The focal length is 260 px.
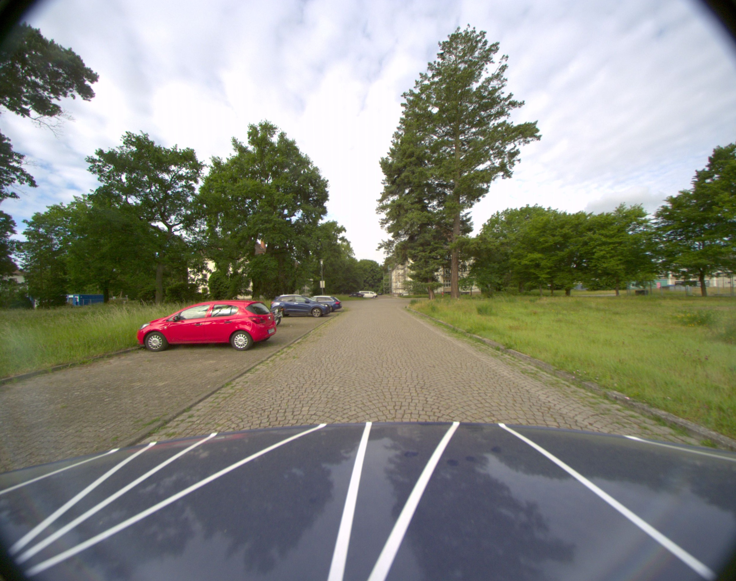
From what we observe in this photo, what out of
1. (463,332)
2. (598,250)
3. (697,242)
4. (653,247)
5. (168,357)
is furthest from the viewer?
(598,250)

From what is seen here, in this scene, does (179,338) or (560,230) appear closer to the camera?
(179,338)

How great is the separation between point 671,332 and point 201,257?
3150cm

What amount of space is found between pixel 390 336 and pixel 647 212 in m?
34.8

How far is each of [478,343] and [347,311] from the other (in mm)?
17592

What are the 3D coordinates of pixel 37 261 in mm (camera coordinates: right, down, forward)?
(-43879, -4198, 34193)

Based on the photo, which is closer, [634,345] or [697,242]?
[634,345]

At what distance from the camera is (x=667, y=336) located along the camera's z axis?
26.4 ft

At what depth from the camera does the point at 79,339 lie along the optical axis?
7128mm

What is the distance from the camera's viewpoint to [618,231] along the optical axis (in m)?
28.1

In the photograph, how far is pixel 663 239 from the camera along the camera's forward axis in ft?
73.7

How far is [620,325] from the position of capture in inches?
388

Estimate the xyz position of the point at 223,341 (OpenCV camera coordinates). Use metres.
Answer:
(-4.23, 1.39, 7.47)

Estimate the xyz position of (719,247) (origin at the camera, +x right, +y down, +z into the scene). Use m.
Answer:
(23.82, -3.14, 17.58)

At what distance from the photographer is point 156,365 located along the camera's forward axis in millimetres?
6641

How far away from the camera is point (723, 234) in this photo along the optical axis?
1824 cm

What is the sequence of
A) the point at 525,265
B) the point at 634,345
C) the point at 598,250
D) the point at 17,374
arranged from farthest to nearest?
the point at 525,265 → the point at 598,250 → the point at 634,345 → the point at 17,374

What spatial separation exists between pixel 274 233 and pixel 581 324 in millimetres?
32409

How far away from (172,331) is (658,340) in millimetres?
13782

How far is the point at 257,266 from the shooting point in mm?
34619

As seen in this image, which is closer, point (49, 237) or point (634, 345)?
point (634, 345)

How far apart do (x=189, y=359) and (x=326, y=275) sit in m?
67.4

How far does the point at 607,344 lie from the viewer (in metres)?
6.84
